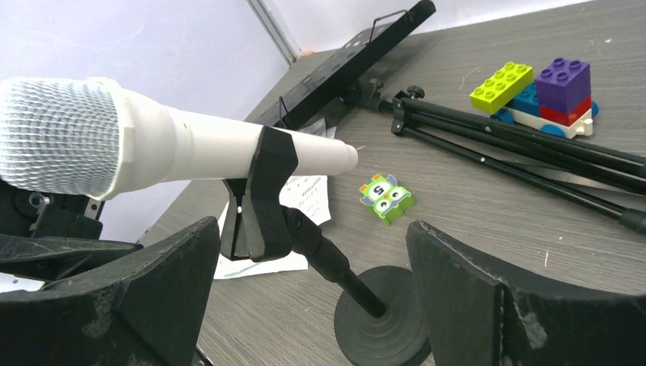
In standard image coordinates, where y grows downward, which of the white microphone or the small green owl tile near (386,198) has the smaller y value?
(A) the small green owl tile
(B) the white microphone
(B)
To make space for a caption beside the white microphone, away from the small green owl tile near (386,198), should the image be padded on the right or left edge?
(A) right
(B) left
(B)
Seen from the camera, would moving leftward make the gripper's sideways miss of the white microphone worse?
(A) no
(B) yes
(A)
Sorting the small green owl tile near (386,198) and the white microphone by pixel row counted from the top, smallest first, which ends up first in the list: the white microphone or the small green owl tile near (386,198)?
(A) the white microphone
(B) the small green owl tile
(A)
